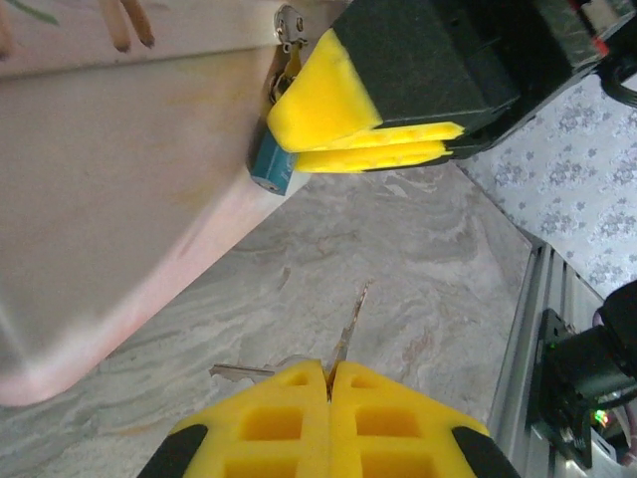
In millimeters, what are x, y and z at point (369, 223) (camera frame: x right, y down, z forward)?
(54, -16, 398)

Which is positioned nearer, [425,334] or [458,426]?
[458,426]

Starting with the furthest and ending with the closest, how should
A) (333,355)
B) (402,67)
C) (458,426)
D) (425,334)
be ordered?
(425,334), (333,355), (402,67), (458,426)

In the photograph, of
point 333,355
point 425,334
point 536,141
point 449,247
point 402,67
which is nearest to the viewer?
point 402,67

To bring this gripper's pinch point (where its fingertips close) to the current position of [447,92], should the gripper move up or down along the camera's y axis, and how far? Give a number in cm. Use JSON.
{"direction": "up", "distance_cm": 7.5}

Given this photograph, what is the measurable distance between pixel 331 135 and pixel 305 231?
8.69 inches

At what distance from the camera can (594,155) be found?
0.580 metres

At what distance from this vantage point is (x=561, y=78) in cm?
10.1

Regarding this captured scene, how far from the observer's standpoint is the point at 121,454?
172 millimetres

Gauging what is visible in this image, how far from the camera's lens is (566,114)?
1.904 feet

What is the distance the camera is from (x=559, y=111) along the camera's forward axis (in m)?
0.583

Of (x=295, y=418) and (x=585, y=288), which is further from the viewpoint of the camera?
(x=585, y=288)

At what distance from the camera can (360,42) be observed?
4.18 inches

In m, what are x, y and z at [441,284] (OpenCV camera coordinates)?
(0.131, 0.047, 0.409)

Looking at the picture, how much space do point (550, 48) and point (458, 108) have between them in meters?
0.026

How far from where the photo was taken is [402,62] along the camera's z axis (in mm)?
107

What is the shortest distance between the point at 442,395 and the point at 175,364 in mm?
212

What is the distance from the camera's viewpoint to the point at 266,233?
1.007ft

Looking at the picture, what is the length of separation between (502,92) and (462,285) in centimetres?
35.3

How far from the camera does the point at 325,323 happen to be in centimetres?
28.6

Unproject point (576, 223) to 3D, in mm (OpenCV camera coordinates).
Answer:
(420, -25, 624)

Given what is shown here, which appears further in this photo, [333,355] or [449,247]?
[449,247]

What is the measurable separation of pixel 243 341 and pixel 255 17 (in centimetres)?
18.2

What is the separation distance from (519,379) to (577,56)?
363mm

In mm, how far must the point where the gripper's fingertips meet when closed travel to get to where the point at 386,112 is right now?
73

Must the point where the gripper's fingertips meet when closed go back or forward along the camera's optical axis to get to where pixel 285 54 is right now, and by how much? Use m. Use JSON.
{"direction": "forward", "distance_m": 0.036}

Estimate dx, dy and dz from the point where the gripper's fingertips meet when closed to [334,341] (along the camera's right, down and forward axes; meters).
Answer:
(0.011, 0.039, 0.189)
